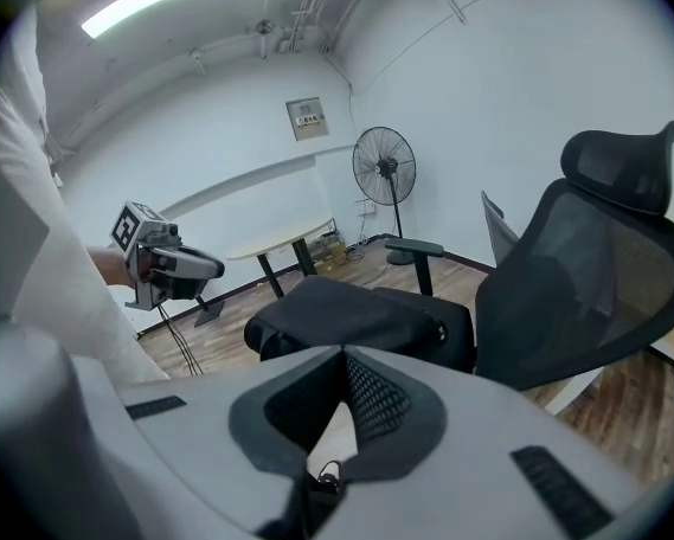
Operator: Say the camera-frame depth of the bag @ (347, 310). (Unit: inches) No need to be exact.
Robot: 9 in
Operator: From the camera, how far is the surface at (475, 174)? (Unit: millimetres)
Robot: 1054 mm
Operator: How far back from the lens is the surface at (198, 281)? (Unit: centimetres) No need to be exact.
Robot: 24 cm
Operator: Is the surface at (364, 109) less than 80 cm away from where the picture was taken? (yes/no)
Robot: no
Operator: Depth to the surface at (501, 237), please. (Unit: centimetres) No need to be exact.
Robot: 54 cm
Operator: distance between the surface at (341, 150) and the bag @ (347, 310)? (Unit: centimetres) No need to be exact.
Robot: 255 cm
